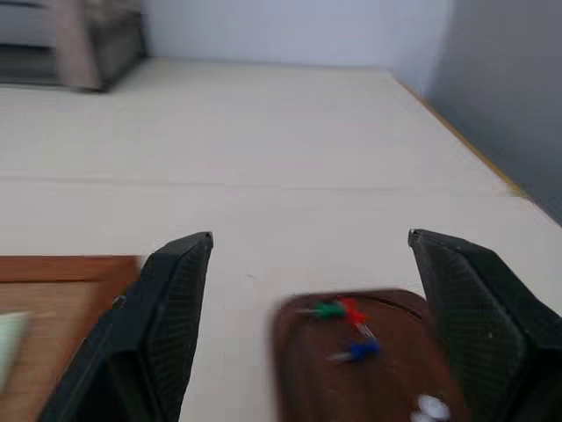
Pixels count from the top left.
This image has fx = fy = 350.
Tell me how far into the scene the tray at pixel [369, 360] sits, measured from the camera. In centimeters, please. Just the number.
17.5

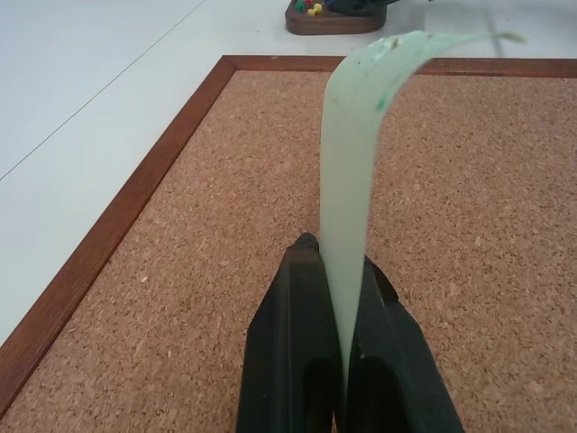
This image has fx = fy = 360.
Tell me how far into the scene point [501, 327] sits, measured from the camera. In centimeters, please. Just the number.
11.6

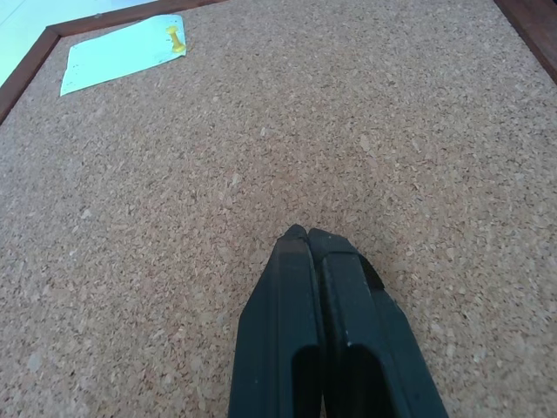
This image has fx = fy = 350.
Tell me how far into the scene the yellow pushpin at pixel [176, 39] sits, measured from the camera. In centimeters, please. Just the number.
20.0

